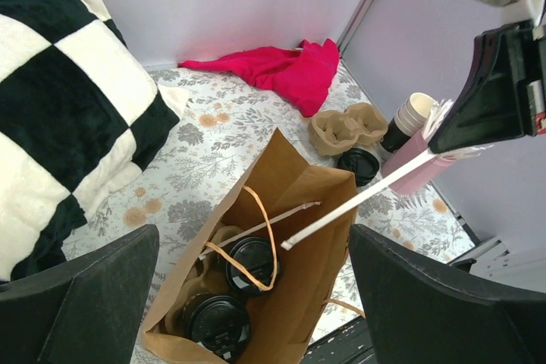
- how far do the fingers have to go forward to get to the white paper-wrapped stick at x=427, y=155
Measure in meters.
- Still 0.164 m.
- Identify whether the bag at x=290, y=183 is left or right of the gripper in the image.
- I'd say right.
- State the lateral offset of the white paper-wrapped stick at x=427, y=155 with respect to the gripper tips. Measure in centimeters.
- About 17.9 cm to the right.
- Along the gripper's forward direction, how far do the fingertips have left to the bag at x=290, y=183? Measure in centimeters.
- Approximately 18.9 cm.
